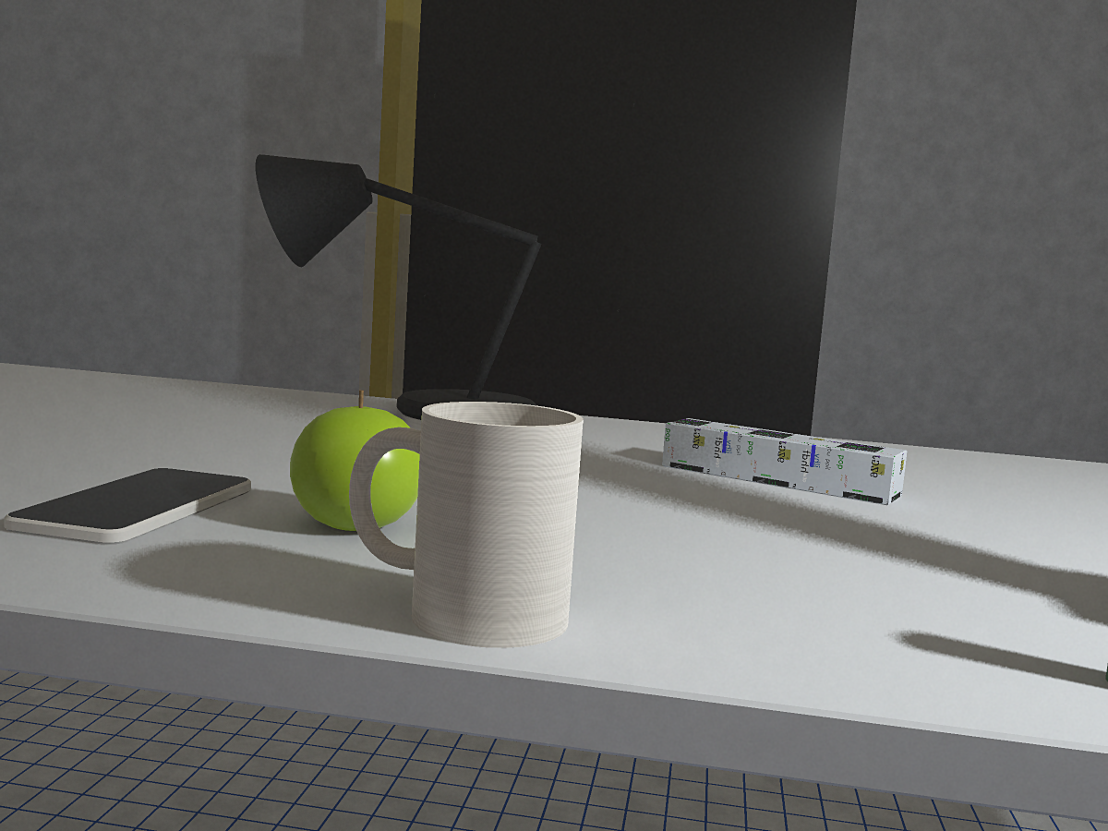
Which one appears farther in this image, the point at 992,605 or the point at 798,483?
the point at 798,483

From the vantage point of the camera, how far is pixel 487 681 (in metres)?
0.414

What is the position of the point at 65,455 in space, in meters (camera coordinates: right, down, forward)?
(-0.354, 0.029, 0.749)

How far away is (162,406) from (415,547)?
2.065 feet

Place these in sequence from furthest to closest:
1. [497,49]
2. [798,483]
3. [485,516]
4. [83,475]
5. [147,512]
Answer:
1. [497,49]
2. [798,483]
3. [83,475]
4. [147,512]
5. [485,516]

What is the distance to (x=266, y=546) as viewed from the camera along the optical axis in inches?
22.02

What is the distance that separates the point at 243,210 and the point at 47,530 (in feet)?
10.617

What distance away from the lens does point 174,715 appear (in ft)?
5.560

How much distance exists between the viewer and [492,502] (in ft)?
1.398

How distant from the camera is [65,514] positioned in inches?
22.17

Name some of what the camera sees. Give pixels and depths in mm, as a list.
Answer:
- phone (127,506): 590 mm

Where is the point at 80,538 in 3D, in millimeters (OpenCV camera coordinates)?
(-248, 65, 543)

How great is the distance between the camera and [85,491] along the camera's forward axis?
0.616 meters

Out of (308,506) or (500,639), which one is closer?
(500,639)

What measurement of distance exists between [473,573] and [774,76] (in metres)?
1.714

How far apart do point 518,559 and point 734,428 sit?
1.498ft

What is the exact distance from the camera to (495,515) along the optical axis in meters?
0.427

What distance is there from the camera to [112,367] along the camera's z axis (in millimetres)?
3648
